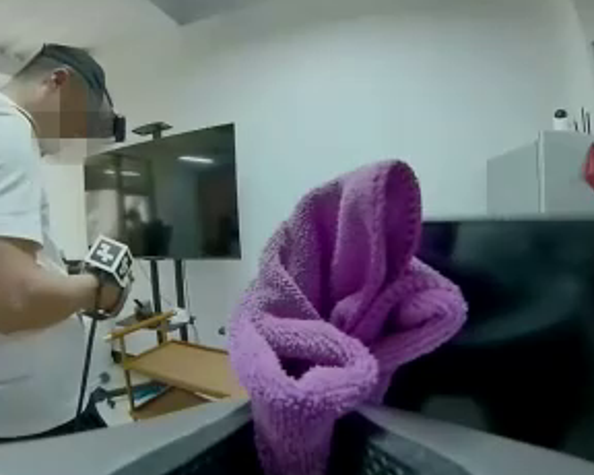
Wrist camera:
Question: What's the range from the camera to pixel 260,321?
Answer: roughly 8.9 centimetres

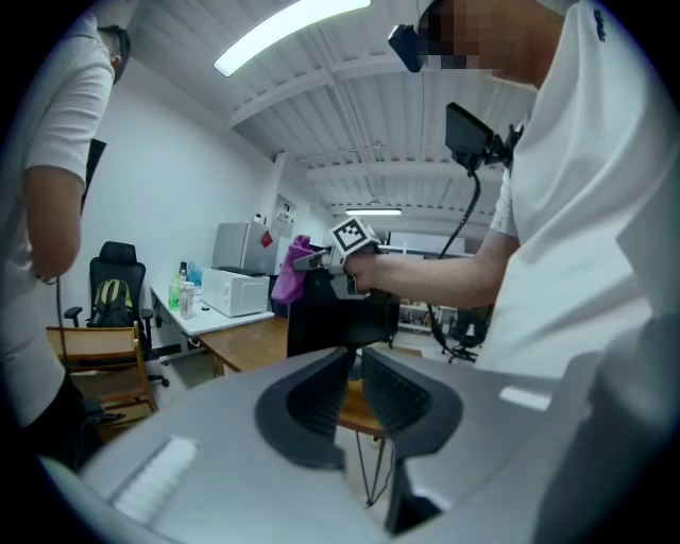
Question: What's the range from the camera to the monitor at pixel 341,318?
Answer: roughly 50.3 centimetres

